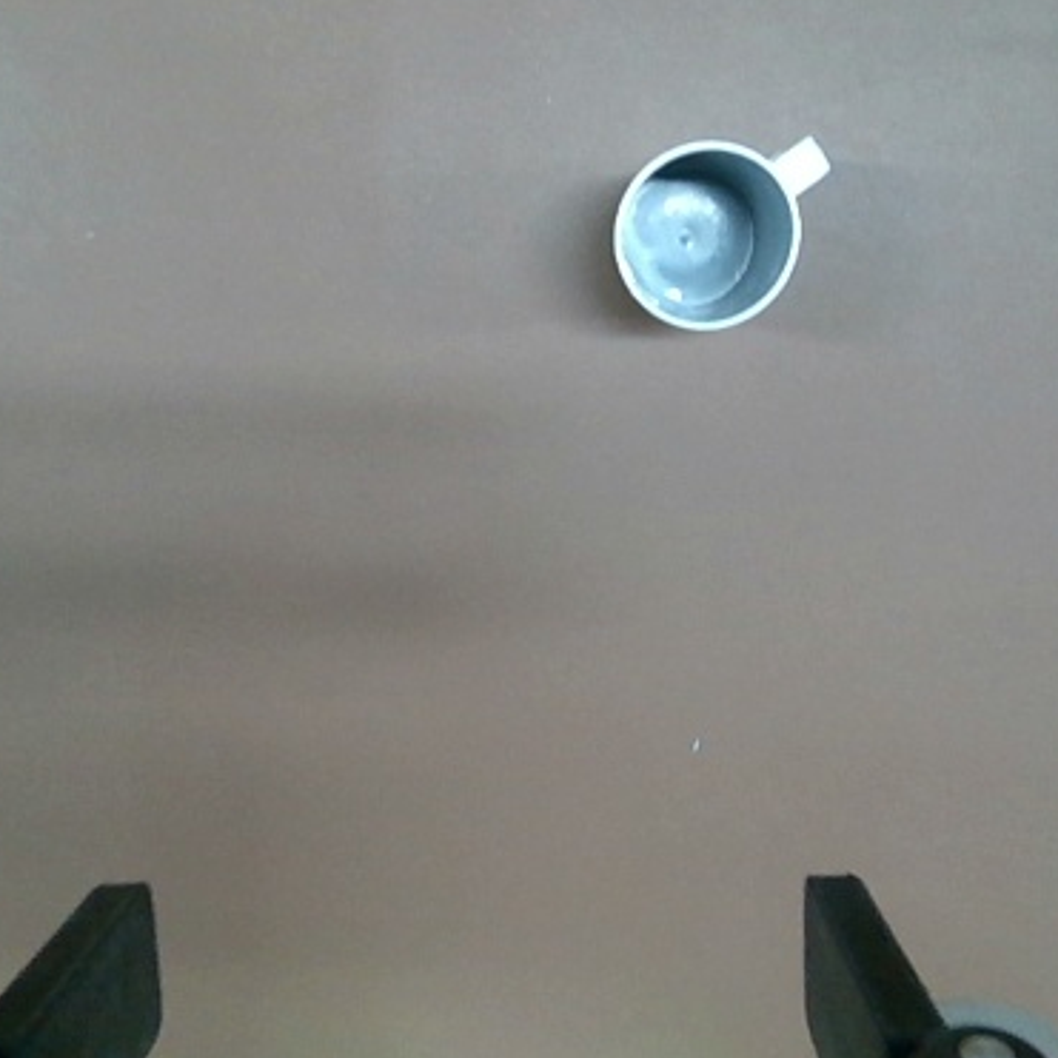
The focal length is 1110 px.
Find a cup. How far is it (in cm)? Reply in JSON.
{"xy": [705, 226], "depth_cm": 57.9}
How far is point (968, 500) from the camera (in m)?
0.615
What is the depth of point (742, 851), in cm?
66.4
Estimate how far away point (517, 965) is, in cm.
68.4
